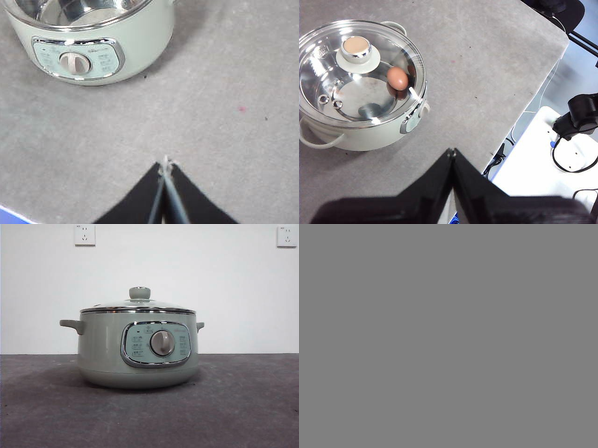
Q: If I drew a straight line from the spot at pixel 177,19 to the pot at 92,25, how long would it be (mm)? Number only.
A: 220
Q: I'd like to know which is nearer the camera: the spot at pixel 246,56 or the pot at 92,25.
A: pot at 92,25
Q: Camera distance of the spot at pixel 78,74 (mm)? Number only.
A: 473
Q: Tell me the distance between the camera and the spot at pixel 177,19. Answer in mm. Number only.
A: 586
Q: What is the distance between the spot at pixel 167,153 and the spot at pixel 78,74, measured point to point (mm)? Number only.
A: 168
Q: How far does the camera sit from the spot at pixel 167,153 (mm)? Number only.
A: 462
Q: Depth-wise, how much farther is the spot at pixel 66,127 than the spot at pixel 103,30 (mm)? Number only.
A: 82
